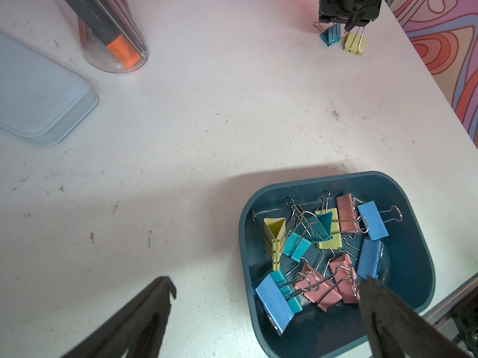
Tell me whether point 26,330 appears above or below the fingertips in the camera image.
below
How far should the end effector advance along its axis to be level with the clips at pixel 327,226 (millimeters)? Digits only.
134
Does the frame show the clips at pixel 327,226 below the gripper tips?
no
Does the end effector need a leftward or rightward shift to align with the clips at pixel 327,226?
right
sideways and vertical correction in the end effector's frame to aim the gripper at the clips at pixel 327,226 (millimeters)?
right: 79 and down: 77
